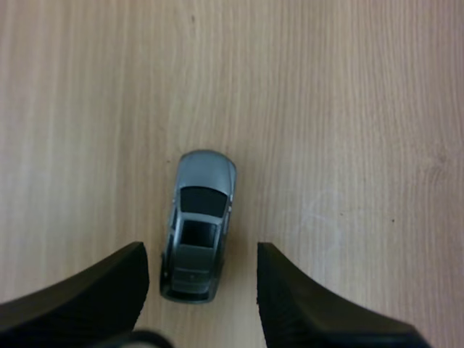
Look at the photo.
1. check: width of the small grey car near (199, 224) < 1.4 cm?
No.
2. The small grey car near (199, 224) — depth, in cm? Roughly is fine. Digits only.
12
